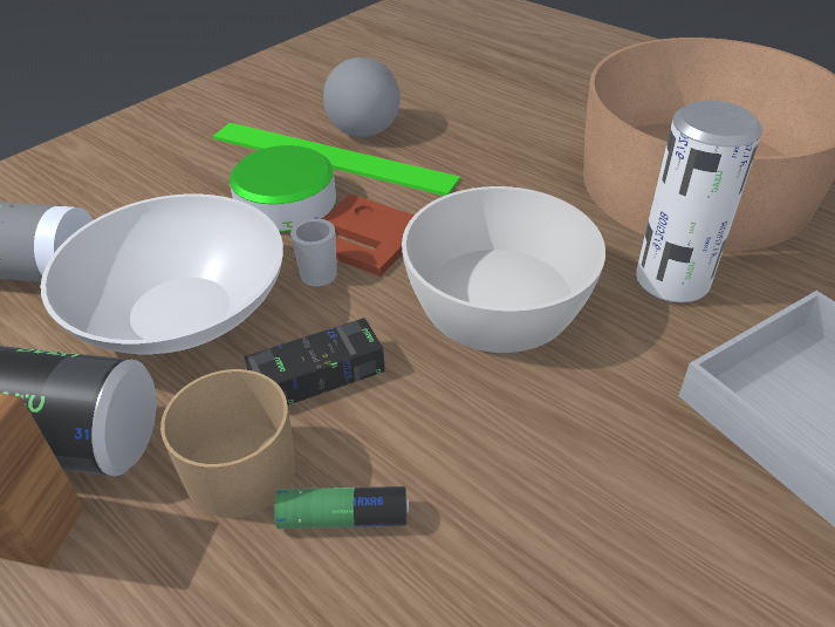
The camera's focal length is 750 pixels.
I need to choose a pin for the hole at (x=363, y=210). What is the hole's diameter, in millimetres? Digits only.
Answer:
15
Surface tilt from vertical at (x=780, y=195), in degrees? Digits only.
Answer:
4
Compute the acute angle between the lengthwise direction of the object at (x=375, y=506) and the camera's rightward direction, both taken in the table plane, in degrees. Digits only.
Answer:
1
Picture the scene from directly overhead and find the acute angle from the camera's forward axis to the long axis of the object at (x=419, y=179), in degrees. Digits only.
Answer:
64
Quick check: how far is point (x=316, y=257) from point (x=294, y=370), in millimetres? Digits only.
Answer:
106
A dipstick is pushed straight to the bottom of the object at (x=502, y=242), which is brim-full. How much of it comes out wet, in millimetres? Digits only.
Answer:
47
